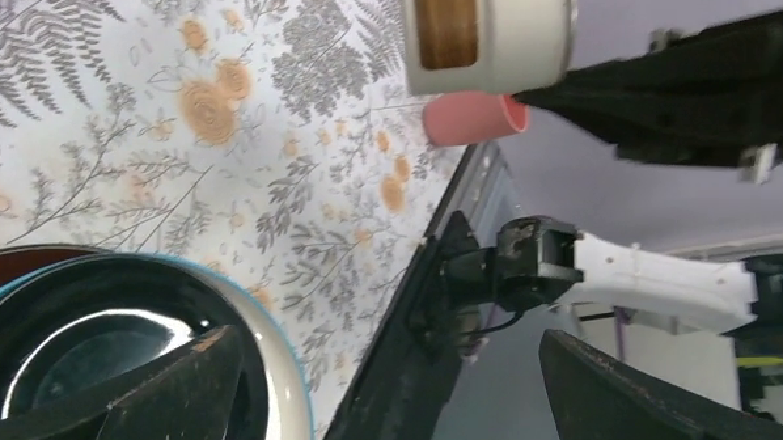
What's the approach-axis offset to the cream-and-tan cup from the fingertips? 17.8 centimeters
Tell me the sideways distance I'd have to cover to line up with the cream-and-tan cup. 4.7 centimeters to the right
